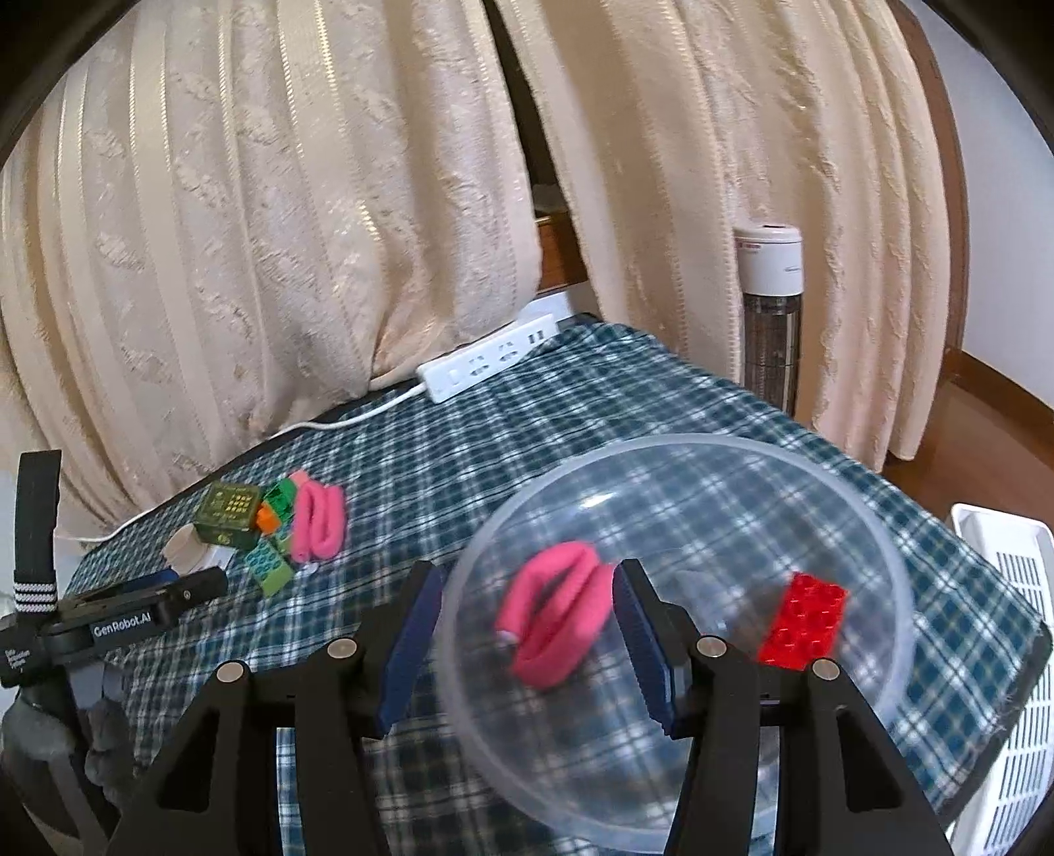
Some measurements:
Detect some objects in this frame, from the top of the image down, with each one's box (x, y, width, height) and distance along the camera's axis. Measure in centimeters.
1. white cylindrical container: [735, 225, 69, 190], 43.5 cm
2. white power strip: [417, 314, 142, 89], 45.8 cm
3. clear plastic bowl: [438, 435, 476, 418], 22.1 cm
4. green toy brick: [263, 477, 33, 46], 32.4 cm
5. pink foam curler: [290, 479, 34, 84], 31.6 cm
6. green toy brick: [193, 482, 69, 68], 31.2 cm
7. pink foam curler: [311, 486, 35, 74], 29.8 cm
8. orange toy brick: [256, 502, 26, 34], 33.3 cm
9. green toy brick: [244, 538, 50, 59], 27.5 cm
10. pink foam curler: [495, 542, 104, 102], 18.6 cm
11. pink foam curler: [517, 548, 84, 112], 18.5 cm
12. pink foam curler: [512, 564, 103, 126], 16.3 cm
13. red toy brick: [758, 572, 89, 98], 13.2 cm

